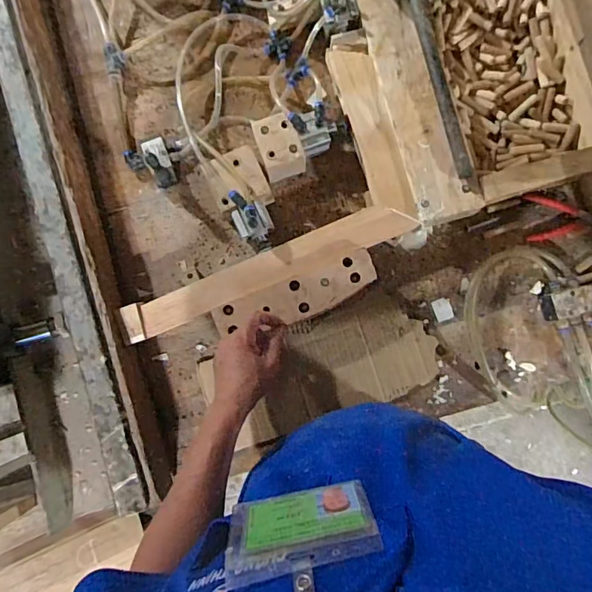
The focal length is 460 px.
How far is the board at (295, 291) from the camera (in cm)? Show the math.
Edges: (216, 329), (374, 265)
Physical span: about 25.5 cm
Apparent span = sqrt((374 - 216)^2 + (329 - 265)^2) = 170 px
Distance = focal length * physical span / apparent span = 460 * 25.5 / 170 = 69.0 cm
